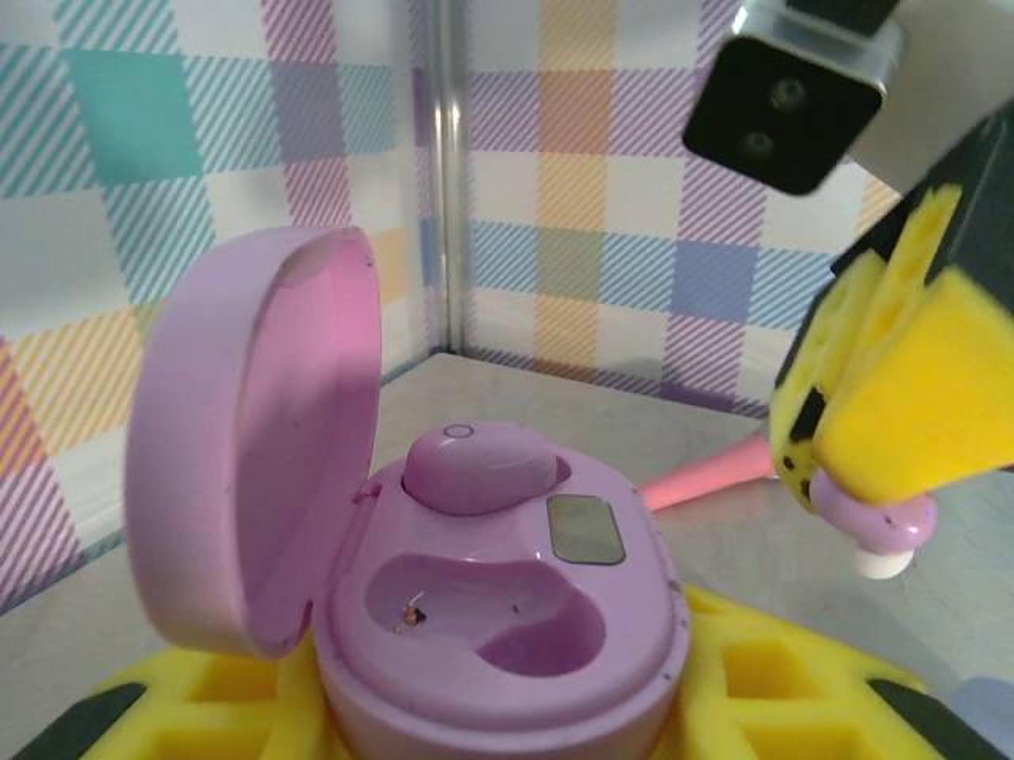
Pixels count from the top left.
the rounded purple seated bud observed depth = 7.9 cm
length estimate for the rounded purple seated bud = 2.1 cm
